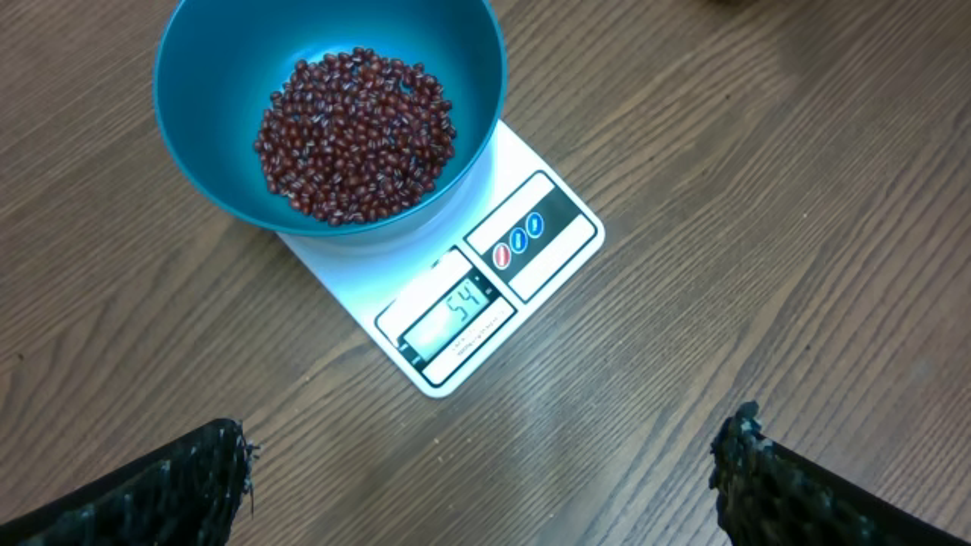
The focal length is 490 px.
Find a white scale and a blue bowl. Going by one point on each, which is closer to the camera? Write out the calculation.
White scale: at (440, 279), depth ≈ 29.7 cm
Blue bowl: at (234, 44), depth ≈ 26.8 cm
Comparison: 26.8 < 29.7
Closer to the camera: blue bowl
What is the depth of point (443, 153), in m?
0.291
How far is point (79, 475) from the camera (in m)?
0.288
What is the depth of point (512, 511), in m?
0.290
